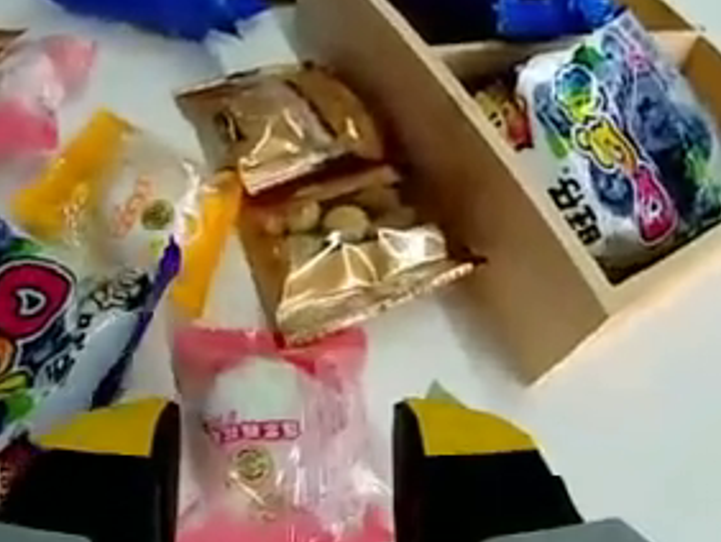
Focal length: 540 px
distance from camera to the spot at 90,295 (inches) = 5
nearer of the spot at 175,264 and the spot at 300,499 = spot at 300,499
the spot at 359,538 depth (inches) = 4
